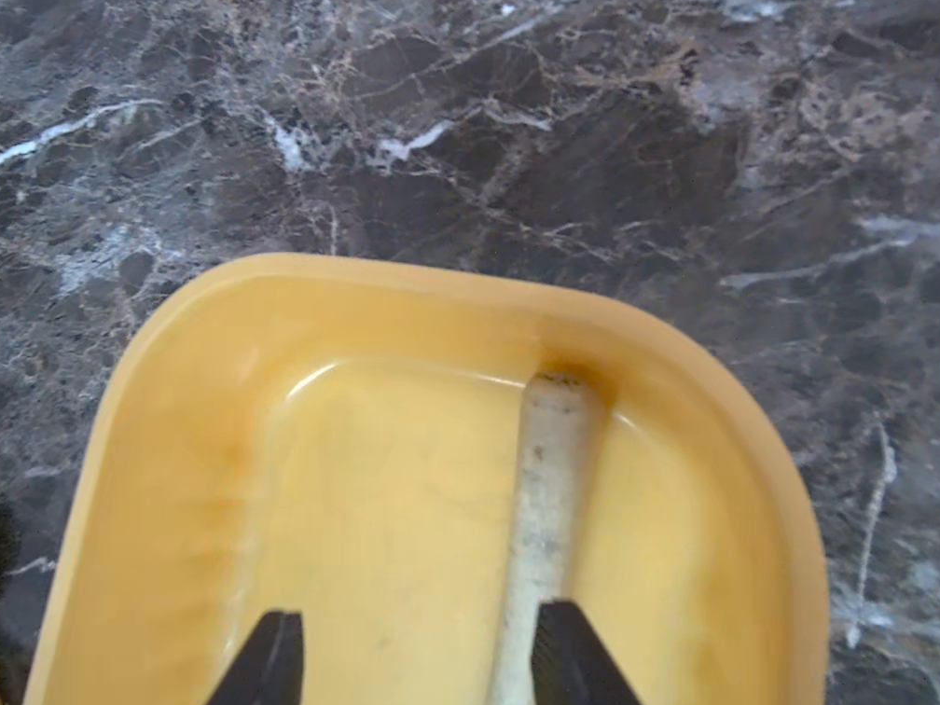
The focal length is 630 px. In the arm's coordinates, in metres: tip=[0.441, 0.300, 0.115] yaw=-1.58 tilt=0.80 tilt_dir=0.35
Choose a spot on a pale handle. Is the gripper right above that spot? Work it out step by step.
Pale handle: pixel (550, 484)
Where the gripper would land: (506, 579)
Gap right in the picture: about 0.012 m
Gap up in the picture: about 0.022 m
Picture right, in the arm's axes = (cos(yaw), sin(yaw)) = (cos(-1.58), sin(-1.58)) = (-0.009, -1.000)
Picture up, in the arm's axes = (-sin(yaw), cos(yaw)) = (1.000, -0.009)
Move = gap right * picture right + gap up * picture up = 0.012 * (-0.009, -1.000) + 0.022 * (1.000, -0.009) = (0.022, -0.012) m
New position = tip + move = (0.441, 0.300) + (0.022, -0.012) = (0.463, 0.288) m
Distance to move = sqrt(0.022^2 + (-0.012)^2) = 0.025 m
Lined up (within 0.02 m)? 0.025 >= 0.02, so no
